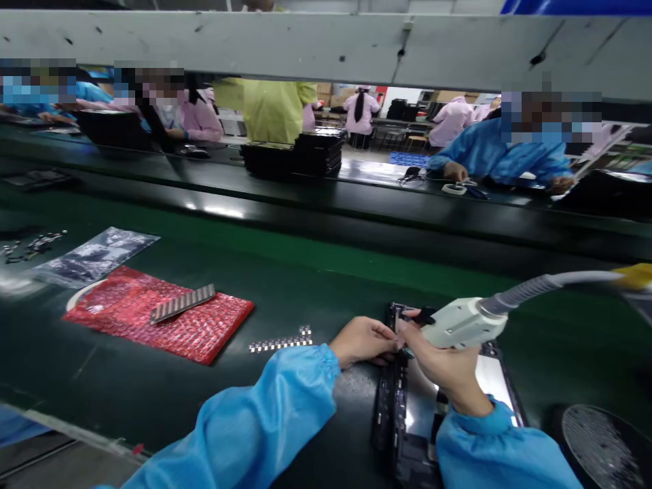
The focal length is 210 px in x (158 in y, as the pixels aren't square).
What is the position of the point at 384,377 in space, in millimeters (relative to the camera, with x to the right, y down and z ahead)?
(86, 260, 312)

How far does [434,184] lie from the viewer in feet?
3.19

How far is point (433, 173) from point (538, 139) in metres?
0.48

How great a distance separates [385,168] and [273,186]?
595 mm

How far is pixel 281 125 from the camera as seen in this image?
131.8 centimetres

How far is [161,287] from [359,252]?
444 millimetres

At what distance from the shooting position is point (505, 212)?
955 millimetres

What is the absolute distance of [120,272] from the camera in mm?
392

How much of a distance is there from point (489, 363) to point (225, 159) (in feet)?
4.36

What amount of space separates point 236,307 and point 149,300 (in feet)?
0.57

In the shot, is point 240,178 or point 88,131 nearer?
point 240,178

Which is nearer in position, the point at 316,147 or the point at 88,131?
the point at 316,147

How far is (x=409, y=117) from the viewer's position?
3.08 metres

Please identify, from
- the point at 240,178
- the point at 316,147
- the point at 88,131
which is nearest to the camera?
the point at 316,147

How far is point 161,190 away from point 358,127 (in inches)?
134.15

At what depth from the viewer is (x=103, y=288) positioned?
0.39 m

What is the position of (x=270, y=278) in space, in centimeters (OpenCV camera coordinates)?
(-11.7, 9.7, 45.4)

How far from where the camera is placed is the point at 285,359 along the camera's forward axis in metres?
0.27

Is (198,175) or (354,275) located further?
(198,175)

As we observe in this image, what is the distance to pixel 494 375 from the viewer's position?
29.5 cm

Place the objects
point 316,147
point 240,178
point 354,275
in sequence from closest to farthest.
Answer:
point 354,275
point 316,147
point 240,178

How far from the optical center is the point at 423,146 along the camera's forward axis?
328.5 centimetres

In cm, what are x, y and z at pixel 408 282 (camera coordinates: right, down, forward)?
(17.4, 10.7, 44.3)
